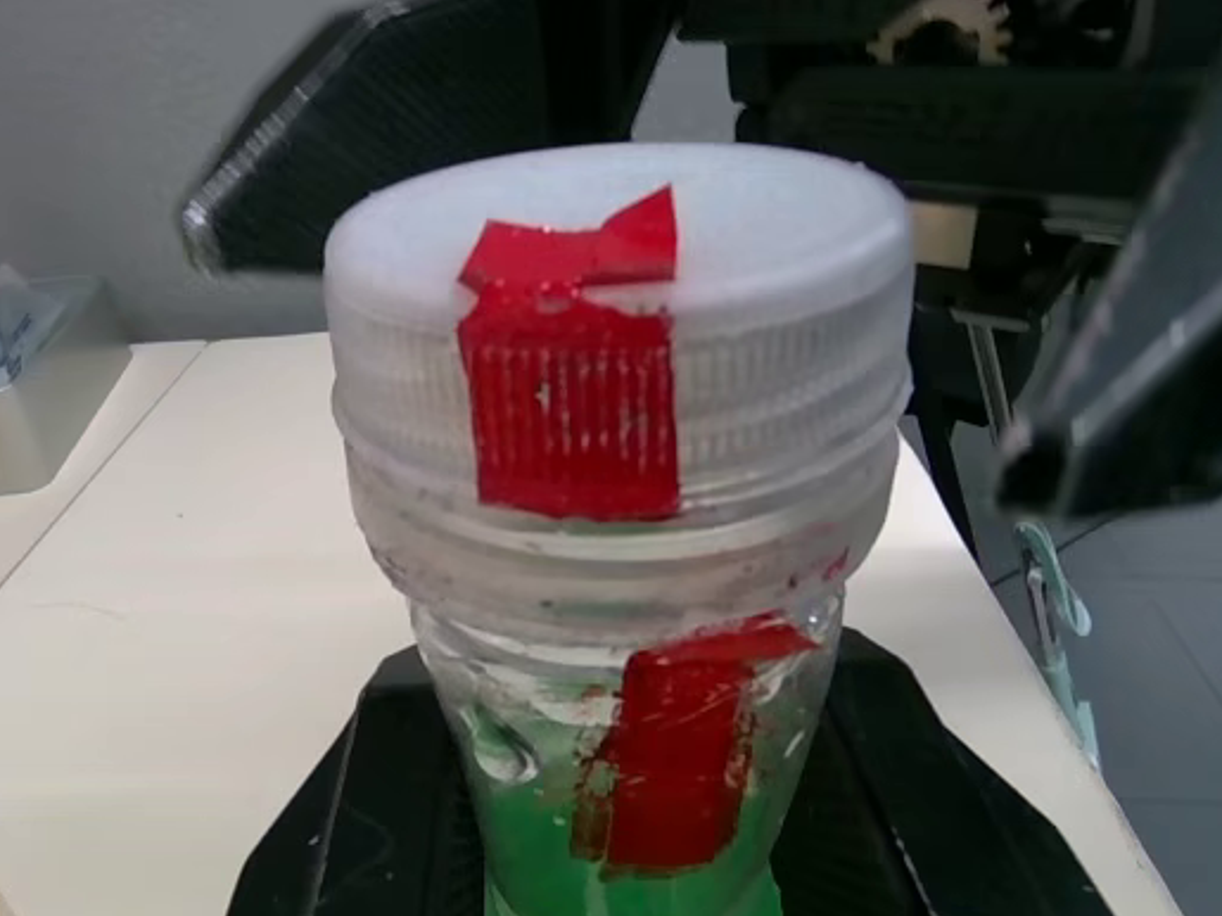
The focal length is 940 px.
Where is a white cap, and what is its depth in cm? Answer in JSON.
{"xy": [786, 297], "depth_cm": 5.1}
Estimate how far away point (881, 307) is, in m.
0.05
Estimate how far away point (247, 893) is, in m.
0.06
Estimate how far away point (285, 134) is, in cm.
7.1
